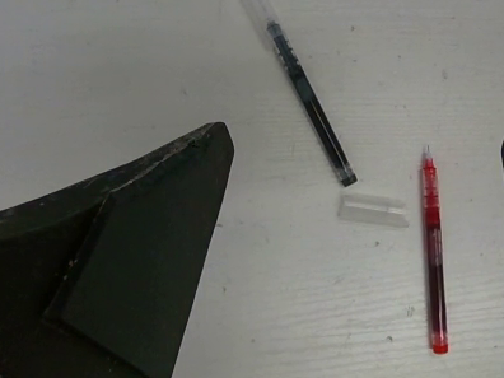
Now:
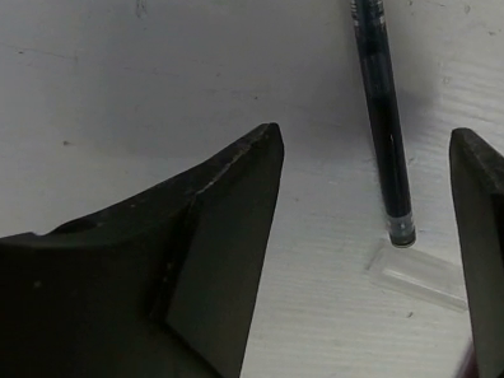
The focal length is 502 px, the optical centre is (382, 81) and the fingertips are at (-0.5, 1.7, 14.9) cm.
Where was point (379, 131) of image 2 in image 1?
[314, 119]
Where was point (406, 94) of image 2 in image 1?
[323, 100]
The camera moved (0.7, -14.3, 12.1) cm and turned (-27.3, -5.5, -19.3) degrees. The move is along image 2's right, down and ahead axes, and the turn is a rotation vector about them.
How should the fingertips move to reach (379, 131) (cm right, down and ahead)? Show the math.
Same point in image 1: (314, 119)
Lens distortion: small
Corrected for the turn = (314, 119) rotated by (27.3, 5.5, 19.3) degrees = (392, -146)
Disparity in y = -146 - 131 = -277 px
Pixels from centre = -146 - 81 = -227 px
Depth = (focal length * move down - pixels from centre * move ahead) / disparity = (502 * (-14.3) - (-227) * 12.1) / (-277) = (-7178.6 - (-2746.7)) / (-277) = -4431.9 / (-277) = 16.0 cm
Right of the camera = (x - centre x) * depth / focal length = (379 - 382) * 16.0 / 502 = -0.1 cm
Down from the camera = (y - centre y) * depth / focal length = (131 - 81) * 16.0 / 502 = 1.6 cm
Offset = (right, down, depth) - fingertips = (-0.1, 1.6, 16.0) - (-0.5, 1.7, 14.9) = (0.4, -0.1, 1.1) cm
Between the fingers? maybe
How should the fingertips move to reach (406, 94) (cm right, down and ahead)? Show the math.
Same point in image 1: (323, 100)
Lens distortion: small
Corrected for the turn = (323, 100) rotated by (27.3, 5.5, 19.3) degrees = (408, -164)
Disparity in y = -164 - 94 = -258 px
Pixels from centre = -164 - 81 = -245 px
Depth = (focal length * move down - pixels from centre * move ahead) / disparity = (502 * (-14.3) - (-245) * 12.1) / (-258) = (-7178.6 - (-2964.5)) / (-258) = -4214.1 / (-258) = 16.3 cm
Right of the camera = (x - centre x) * depth / focal length = (406 - 382) * 16.3 / 502 = 0.8 cm
Down from the camera = (y - centre y) * depth / focal length = (94 - 81) * 16.3 / 502 = 0.4 cm
Offset = (right, down, depth) - fingertips = (0.8, 0.4, 16.3) - (-0.5, 1.7, 14.9) = (1.3, -1.3, 1.4) cm
Between the fingers? no
